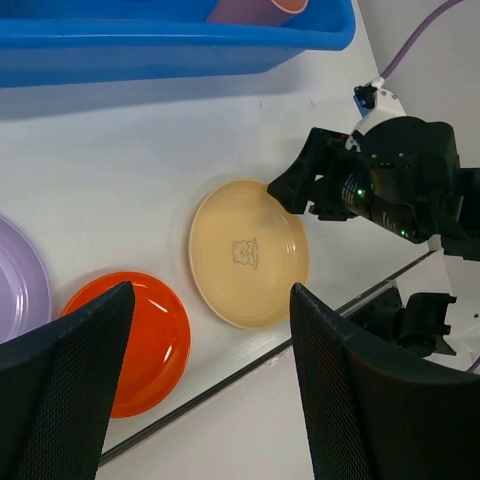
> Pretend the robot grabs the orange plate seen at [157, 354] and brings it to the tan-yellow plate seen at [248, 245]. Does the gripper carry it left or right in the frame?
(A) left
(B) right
B
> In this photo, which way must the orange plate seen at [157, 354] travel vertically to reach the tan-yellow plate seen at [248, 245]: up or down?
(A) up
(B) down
A
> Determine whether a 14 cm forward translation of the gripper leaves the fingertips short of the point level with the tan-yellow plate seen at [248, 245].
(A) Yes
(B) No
A
